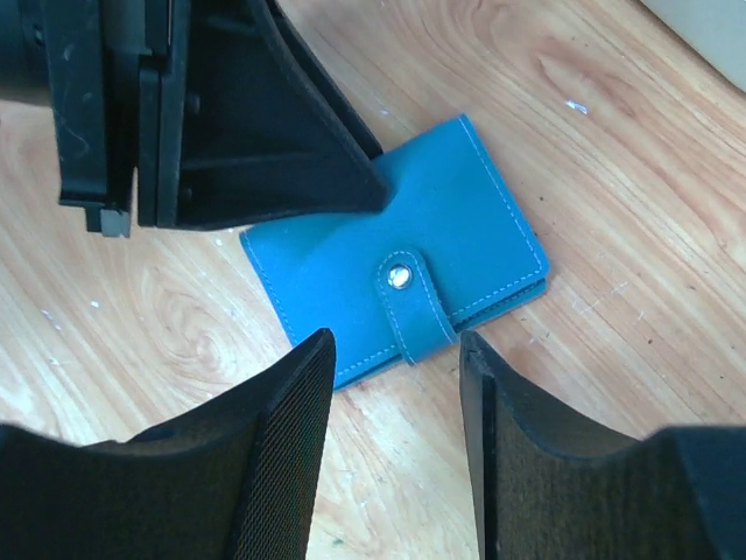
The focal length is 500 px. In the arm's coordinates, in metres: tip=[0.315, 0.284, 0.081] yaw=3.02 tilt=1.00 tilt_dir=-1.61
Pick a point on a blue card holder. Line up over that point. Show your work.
Blue card holder: at (395, 277)
Where the gripper would land: (414, 342)
Gap right in the picture ~ -0.007 m
Gap up in the picture ~ 0.024 m
Picture right, in the arm's axes = (cos(yaw), sin(yaw)) = (cos(3.02), sin(3.02)) = (-0.993, 0.121)
Picture up, in the arm's axes = (-sin(yaw), cos(yaw)) = (-0.121, -0.993)
Move = gap right * picture right + gap up * picture up = -0.007 * (-0.993, 0.121) + 0.024 * (-0.121, -0.993) = (0.004, -0.025) m
Target = tip + move = (0.315, 0.284) + (0.004, -0.025) = (0.319, 0.259) m
Length of the move = sqrt(0.004**2 + (-0.025)**2) = 0.025 m
Lined up to begin with (within 0.02 m)? 0.025 >= 0.02, so no
